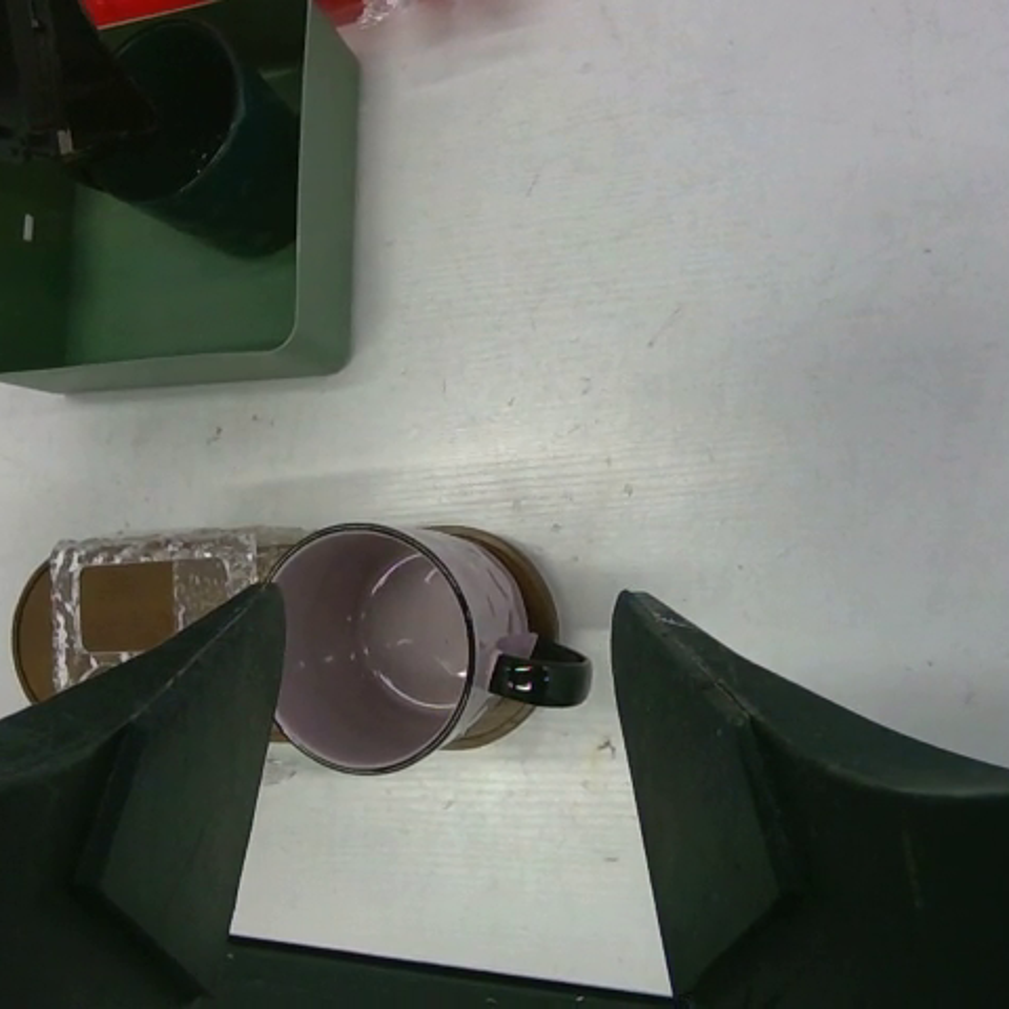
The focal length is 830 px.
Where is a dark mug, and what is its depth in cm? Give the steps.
Position in the image: (215, 169)
Opposite edges: (166, 222), (244, 66)
Span in the image = sqrt((244 - 166)^2 + (222 - 66)^2) = 174 px
Physical span ≈ 8.2 cm
Depth = focal length * physical span / span in the image = 830 * 8.2 / 174 = 39.1 cm
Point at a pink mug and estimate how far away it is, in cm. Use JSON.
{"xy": [410, 635], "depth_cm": 37.7}
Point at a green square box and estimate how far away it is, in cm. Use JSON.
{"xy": [93, 299], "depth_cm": 49.1}
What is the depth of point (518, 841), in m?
0.38
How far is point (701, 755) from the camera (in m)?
0.10
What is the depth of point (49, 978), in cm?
7.0
